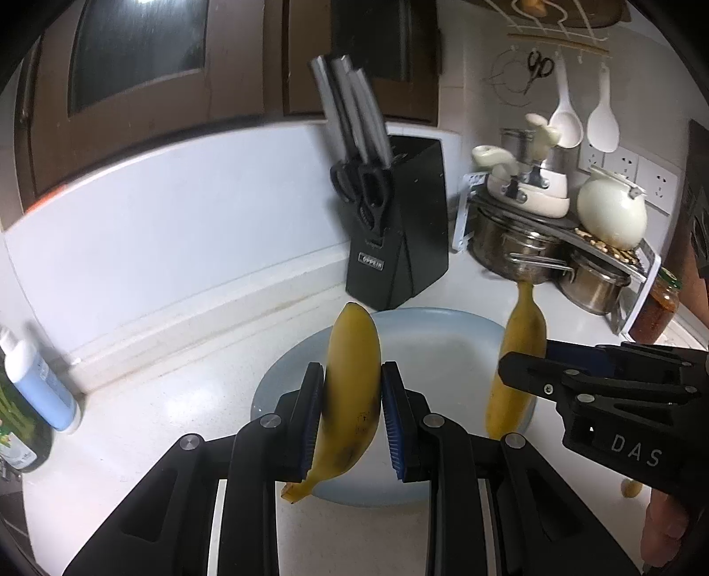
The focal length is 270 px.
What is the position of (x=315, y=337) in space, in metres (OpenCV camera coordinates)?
(-0.041, 0.042, 0.306)

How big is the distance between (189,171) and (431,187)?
287 mm

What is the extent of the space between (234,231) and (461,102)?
0.52 meters

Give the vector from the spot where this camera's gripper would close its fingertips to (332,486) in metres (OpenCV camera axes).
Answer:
(-0.014, 0.112, 0.048)

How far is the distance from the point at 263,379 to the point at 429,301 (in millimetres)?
267

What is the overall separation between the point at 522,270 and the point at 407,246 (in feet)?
0.88

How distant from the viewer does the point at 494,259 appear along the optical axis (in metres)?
0.46

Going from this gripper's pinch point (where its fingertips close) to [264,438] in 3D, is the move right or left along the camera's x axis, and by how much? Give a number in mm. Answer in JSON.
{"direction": "left", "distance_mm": 25}

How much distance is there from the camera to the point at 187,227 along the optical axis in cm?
26.4

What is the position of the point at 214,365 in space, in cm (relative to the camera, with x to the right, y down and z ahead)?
(-16.9, 8.0, 30.0)

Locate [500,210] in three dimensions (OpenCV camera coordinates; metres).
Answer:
(0.265, -0.161, 0.413)

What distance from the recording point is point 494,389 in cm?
14.5

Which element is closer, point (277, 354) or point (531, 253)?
point (277, 354)

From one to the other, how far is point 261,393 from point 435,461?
0.703 feet

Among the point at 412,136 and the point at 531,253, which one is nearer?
the point at 412,136

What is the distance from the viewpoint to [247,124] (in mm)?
268

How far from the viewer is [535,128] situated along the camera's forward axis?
0.34m

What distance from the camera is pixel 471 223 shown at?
50.3 cm

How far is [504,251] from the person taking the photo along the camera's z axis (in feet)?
1.42

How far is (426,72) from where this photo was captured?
1.326 ft

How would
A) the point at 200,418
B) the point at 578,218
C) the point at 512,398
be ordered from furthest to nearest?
the point at 578,218
the point at 200,418
the point at 512,398

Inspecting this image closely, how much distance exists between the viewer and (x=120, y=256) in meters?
0.22

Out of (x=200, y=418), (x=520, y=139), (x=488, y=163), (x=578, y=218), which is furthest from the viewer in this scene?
(x=578, y=218)

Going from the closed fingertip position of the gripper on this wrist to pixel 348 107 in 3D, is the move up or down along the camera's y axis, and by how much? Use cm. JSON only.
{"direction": "up", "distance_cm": 22.4}

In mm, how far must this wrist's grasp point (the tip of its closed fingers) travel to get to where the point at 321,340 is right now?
179

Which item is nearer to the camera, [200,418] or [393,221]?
[200,418]

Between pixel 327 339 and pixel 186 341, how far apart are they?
193 millimetres
